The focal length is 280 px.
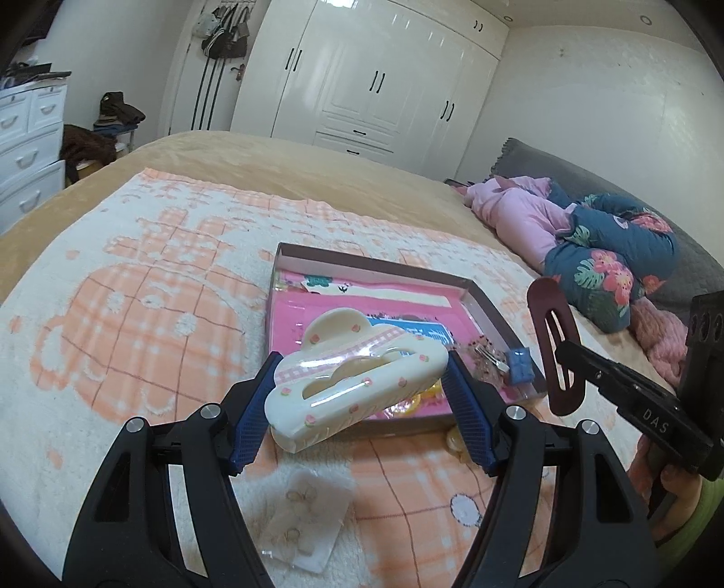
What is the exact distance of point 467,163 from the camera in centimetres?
265.5

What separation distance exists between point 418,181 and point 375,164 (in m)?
0.271

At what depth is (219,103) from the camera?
2.201 m

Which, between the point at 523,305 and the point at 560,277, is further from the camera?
the point at 560,277

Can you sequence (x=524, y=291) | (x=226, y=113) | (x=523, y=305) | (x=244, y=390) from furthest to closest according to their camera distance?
(x=226, y=113) → (x=524, y=291) → (x=523, y=305) → (x=244, y=390)

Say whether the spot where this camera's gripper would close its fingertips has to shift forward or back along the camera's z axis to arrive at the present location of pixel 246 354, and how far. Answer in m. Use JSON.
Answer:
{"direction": "forward", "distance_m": 0.093}

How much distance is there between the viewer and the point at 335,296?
0.335 meters

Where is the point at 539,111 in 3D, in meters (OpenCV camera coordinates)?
(1.557, -1.547, 1.707)

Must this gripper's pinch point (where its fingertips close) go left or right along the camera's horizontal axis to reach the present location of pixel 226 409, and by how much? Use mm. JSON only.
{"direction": "left", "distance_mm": 42}

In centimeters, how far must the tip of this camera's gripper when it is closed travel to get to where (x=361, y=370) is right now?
3.1

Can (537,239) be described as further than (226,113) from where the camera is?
No

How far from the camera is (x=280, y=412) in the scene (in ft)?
0.256

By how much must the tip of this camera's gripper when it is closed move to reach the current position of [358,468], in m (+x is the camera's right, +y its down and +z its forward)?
(-0.002, 0.097, 0.043)

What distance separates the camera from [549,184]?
1378 mm

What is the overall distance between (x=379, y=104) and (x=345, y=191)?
206.7 centimetres

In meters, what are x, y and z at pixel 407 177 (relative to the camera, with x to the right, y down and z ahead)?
(0.267, -0.639, 1.510)

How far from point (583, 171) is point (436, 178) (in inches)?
66.90

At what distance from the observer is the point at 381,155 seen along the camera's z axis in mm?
2554

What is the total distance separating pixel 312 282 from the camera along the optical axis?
344mm

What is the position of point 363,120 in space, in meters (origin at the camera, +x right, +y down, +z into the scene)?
(0.018, -1.587, 2.303)

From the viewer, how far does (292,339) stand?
258 mm

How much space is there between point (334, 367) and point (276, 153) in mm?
1151

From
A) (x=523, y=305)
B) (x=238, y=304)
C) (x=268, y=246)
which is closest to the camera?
(x=238, y=304)

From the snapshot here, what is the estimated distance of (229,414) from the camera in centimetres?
7.2

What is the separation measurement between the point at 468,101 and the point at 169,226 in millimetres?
3098

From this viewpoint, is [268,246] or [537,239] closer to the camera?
[268,246]

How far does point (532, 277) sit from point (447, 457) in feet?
2.310
